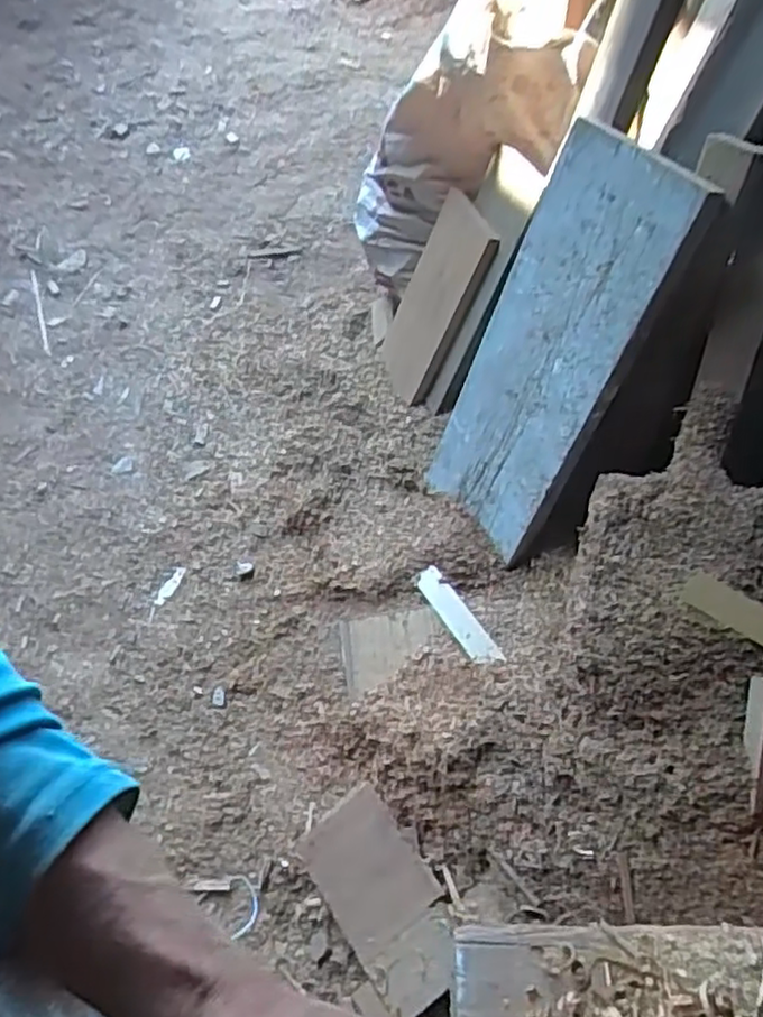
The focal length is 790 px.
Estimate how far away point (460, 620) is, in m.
1.29
